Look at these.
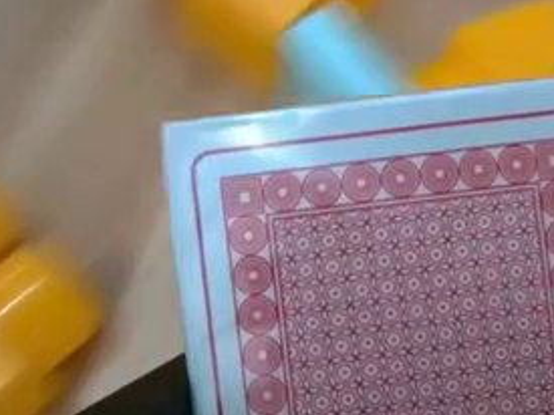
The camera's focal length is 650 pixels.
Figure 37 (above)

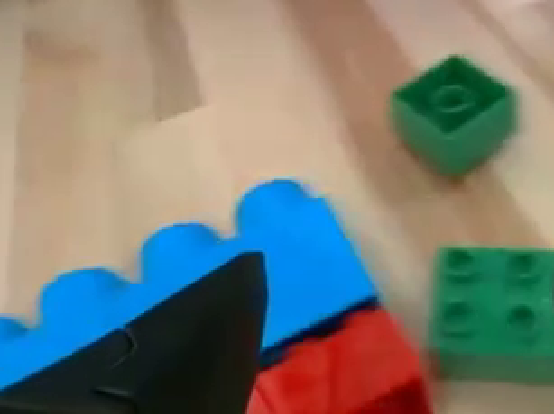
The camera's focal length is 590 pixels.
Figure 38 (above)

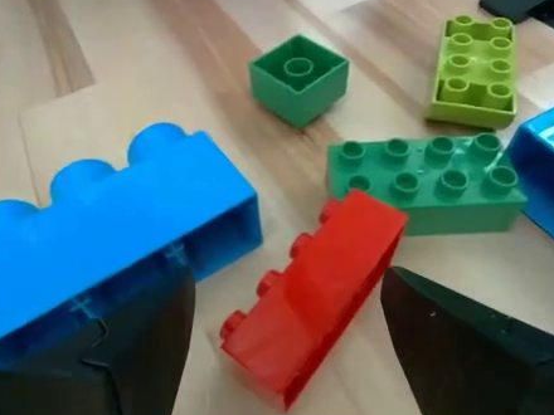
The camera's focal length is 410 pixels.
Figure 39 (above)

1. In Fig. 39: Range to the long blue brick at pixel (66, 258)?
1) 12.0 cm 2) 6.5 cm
1
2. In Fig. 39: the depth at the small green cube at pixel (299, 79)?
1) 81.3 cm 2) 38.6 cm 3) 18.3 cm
3
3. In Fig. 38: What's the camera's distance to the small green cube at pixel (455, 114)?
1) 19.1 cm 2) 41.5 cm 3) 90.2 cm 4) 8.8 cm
1
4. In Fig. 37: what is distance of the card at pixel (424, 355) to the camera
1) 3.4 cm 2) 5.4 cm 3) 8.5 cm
3
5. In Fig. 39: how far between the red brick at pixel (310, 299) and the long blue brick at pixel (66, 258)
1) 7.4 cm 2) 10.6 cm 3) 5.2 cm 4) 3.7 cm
1
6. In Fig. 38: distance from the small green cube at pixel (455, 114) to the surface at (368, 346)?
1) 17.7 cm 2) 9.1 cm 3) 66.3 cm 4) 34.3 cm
2
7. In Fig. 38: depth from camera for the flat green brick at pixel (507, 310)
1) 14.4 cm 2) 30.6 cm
1
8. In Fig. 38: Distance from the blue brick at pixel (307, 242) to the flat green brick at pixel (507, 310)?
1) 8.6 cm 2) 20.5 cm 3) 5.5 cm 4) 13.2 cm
3
